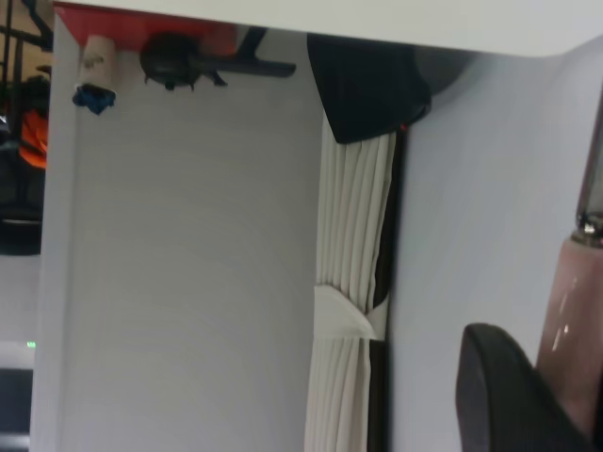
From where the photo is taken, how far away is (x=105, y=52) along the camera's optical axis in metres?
1.361

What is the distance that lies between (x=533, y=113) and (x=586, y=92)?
0.098 metres

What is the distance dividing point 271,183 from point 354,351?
0.483 metres

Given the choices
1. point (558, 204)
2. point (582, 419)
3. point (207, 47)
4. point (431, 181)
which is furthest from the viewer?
point (207, 47)

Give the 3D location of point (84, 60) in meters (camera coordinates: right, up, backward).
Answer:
(-0.519, 0.401, -1.354)

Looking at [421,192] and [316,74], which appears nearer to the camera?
[421,192]

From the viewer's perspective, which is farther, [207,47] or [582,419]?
[207,47]

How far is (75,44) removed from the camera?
1.399m

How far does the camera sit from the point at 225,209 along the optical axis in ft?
4.635

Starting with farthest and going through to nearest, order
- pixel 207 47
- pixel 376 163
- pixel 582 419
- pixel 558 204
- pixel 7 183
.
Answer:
1. pixel 7 183
2. pixel 207 47
3. pixel 376 163
4. pixel 558 204
5. pixel 582 419

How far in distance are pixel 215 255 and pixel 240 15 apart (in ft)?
2.980

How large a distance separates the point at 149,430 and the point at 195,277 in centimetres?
36.6

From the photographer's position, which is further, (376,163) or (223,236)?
(223,236)

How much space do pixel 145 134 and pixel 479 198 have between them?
88.2 cm

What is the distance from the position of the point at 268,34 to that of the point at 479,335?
145.7 centimetres

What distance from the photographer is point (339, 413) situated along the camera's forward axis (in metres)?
1.180

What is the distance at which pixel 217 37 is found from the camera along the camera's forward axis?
1354 millimetres

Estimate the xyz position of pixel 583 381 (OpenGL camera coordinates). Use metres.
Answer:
(0.054, -0.029, -0.114)

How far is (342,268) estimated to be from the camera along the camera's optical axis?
1238 mm

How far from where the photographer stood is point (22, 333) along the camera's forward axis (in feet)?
12.112

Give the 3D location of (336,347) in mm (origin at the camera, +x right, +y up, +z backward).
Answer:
(62, -243, -1229)

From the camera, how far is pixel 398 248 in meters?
1.156

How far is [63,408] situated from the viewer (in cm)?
131.8
